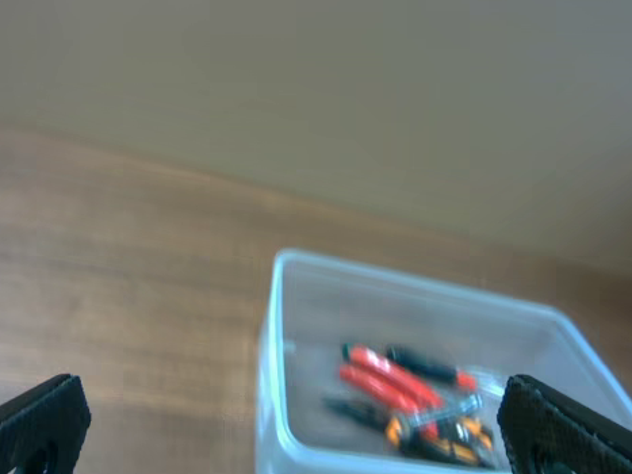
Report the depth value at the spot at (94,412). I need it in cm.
Estimated at 31.1 centimeters.
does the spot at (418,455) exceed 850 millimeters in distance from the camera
No.
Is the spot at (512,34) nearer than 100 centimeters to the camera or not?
Yes.
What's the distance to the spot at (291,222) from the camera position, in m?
Looks like 0.603 meters.
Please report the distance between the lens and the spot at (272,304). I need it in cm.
Somewhere near 32.4 centimeters.
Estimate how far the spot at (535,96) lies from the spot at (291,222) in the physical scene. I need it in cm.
Somewhere around 37.4 centimeters.
